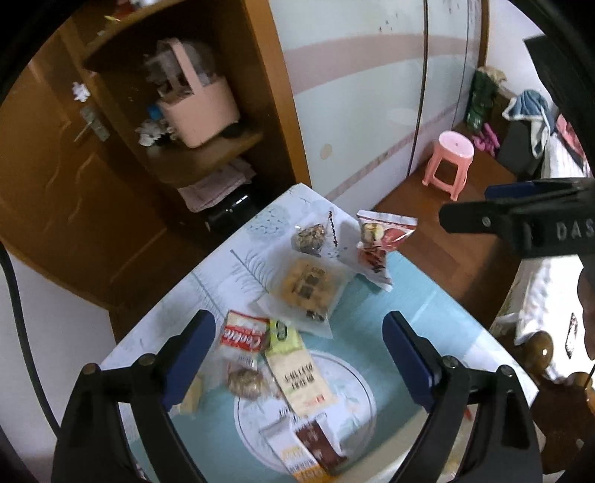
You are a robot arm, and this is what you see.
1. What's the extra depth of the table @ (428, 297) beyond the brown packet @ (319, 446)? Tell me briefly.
8.2cm farther.
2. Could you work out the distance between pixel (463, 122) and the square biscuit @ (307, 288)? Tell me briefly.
Estimated: 233.0cm.
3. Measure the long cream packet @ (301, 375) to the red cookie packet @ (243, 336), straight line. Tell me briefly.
It comes to 9.9cm.
